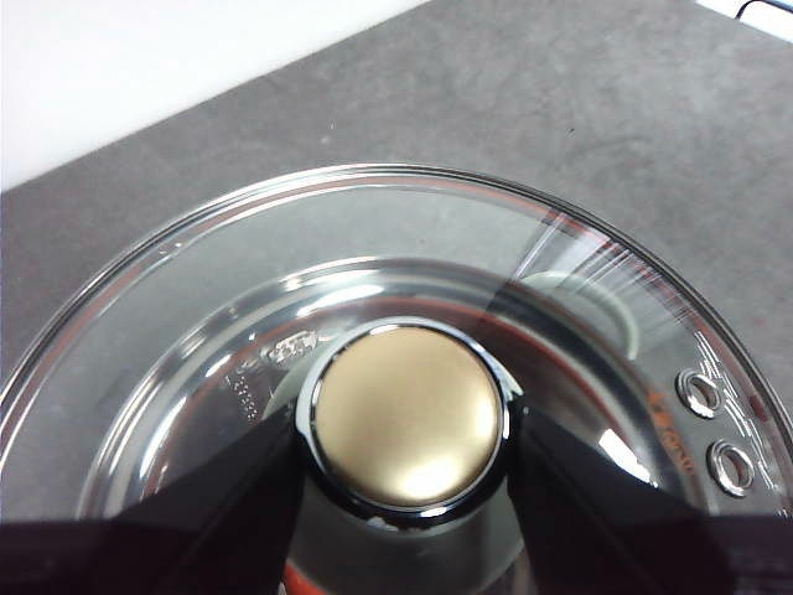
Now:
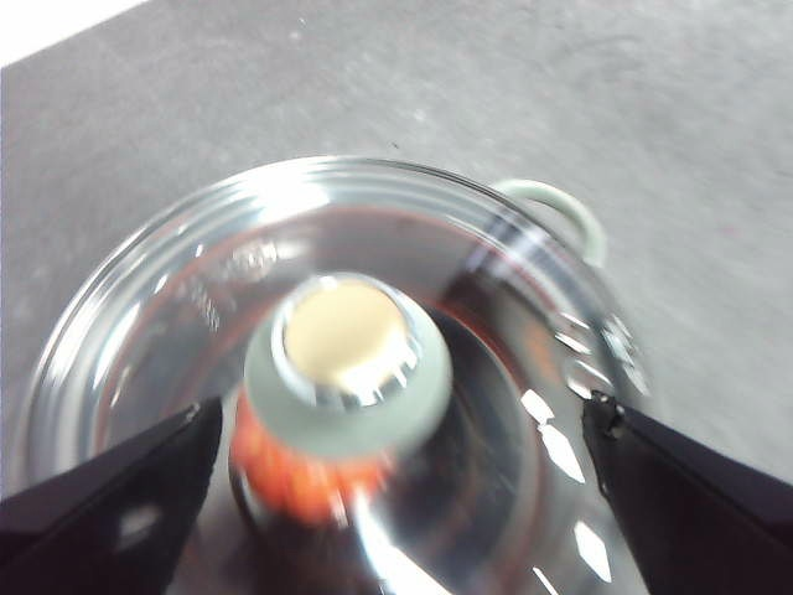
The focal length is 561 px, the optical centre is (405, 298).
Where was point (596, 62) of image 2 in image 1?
[609, 162]
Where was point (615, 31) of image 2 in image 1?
[625, 133]
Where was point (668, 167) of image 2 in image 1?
[688, 259]
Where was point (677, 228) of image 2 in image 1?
hidden
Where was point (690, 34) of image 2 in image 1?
[697, 134]
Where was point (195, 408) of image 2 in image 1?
on the gripper
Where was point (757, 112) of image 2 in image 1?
[769, 206]
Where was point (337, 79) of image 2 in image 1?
hidden
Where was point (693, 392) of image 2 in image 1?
hidden
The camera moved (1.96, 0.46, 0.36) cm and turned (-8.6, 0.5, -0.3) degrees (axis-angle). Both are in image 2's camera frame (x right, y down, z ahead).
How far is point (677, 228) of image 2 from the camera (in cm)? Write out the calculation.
Match in image 1: hidden, so can't triangulate
Depth by eye ~ 44.4 cm
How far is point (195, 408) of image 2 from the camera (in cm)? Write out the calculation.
Match in image 1: it moves with the camera, so can't triangulate
Depth by eye ~ 12.0 cm
